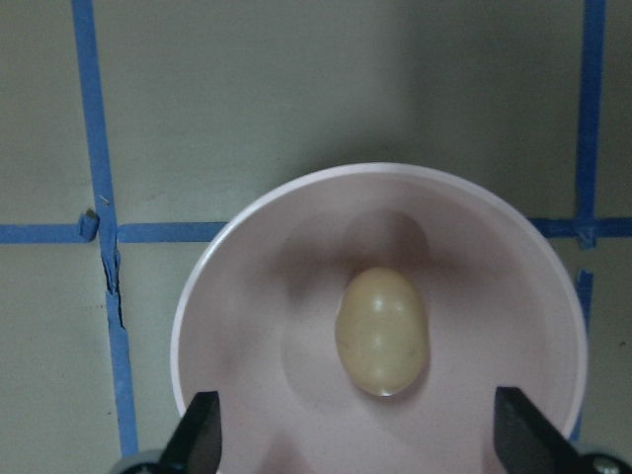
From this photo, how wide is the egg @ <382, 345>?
4 cm
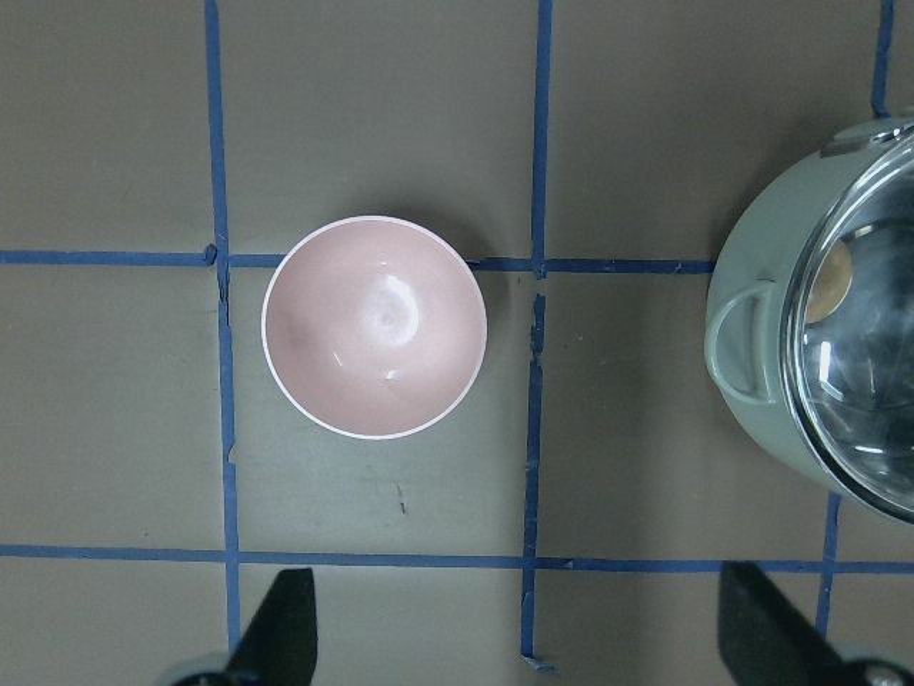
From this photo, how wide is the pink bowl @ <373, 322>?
15 cm
